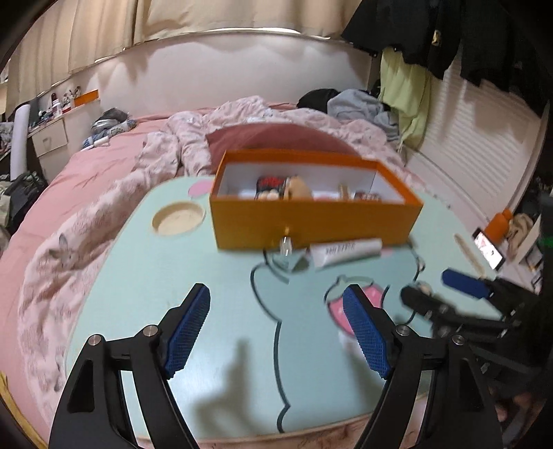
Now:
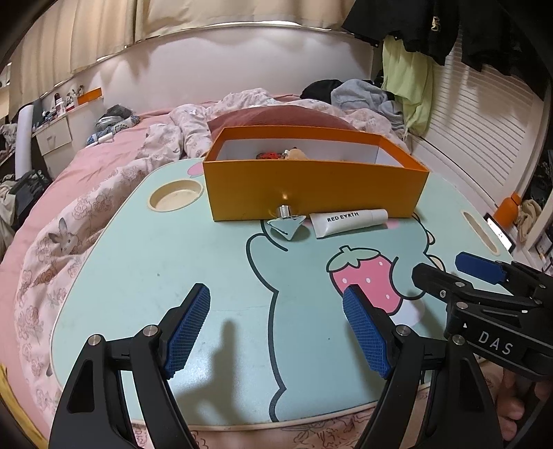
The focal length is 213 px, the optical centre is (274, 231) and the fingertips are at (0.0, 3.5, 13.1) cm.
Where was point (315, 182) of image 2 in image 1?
[316, 219]
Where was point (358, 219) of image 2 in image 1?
[355, 249]
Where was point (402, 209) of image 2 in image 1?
[396, 237]
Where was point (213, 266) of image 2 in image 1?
[220, 296]
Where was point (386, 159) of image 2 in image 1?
[382, 186]
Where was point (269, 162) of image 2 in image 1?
[273, 202]
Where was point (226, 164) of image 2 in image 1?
[232, 202]
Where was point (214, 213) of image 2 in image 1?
[218, 242]
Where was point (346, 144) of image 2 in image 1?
[344, 170]
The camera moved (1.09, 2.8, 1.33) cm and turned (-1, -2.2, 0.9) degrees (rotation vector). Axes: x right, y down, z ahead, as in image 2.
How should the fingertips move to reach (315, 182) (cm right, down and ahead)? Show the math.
In image 1: (316, 219)
Lens distortion: small
Corrected for the turn = (316, 219) rotated by (1, 2.2, -0.9) degrees = (324, 214)
Shift in y = 214 - 182 = 32 px
Pixels from centre = 214 - 231 = -17 px
Depth = (focal length × move down - pixels from centre × move ahead) / shift = (213 × 2.8 - (-17) × 1.33) / 32 = (596.4 - (-22.61)) / 32 = 619.01 / 32 = 19.3 cm
Right of the camera = (x - centre x) × depth / focal length = (315 - 274) × 19.3 / 213 = 3.7 cm
Down from the camera = (y - centre y) × depth / focal length = (182 - 231) × 19.3 / 213 = -4.4 cm
Offset = (right, down, depth) - fingertips = (3.7, -4.4, 19.3) - (0.0, 3.5, 13.1) = (3.7, -7.9, 6.2) cm
Between the fingers? no
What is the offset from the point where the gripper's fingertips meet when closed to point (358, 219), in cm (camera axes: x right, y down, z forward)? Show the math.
In image 1: (355, 249)
Lens distortion: too large to triangulate
Depth ≈ 20.4 cm
Right of the camera ≈ 8.5 cm
Down from the camera ≈ -1.2 cm
Offset = (right, down, depth) - fingertips = (8.5, -1.2, 20.4) - (0.0, 3.5, 13.1) = (8.5, -4.7, 7.3) cm
Between the fingers? no
